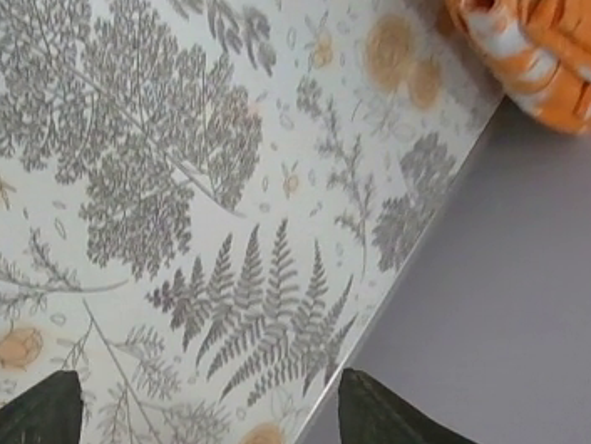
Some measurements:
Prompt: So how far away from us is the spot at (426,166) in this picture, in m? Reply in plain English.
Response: The spot at (426,166) is at a depth of 0.430 m.

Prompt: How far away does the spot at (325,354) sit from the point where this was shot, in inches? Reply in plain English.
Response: The z-distance from the camera to the spot at (325,354) is 15.8 in.

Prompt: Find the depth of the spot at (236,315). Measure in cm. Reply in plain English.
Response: The camera sees the spot at (236,315) at a depth of 34.0 cm.

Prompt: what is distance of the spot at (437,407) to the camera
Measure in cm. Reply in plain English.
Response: From where the picture was taken, the spot at (437,407) is about 41.7 cm away.

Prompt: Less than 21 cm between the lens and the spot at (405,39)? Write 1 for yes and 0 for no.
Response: 0

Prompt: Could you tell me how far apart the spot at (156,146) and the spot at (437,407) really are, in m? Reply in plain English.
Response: From the spot at (156,146) to the spot at (437,407) it is 0.250 m.

